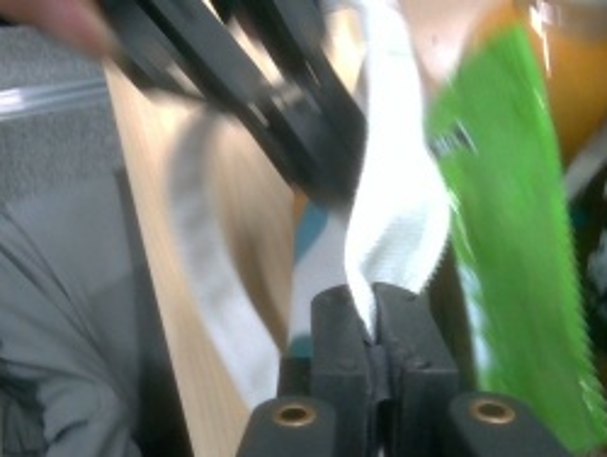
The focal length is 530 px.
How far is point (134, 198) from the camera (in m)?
0.300
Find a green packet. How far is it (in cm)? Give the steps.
Pixel: (515, 244)
Opposite edges: (455, 256), (572, 234)
Span in the image = √((572 − 455)² + (256 − 234)²) = 119 px
True span ≈ 2.8 cm
Depth = focal length × true span ÷ span in the image = 530 × 2.8 ÷ 119 = 12.5 cm
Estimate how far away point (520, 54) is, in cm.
14.0
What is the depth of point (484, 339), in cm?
13.2
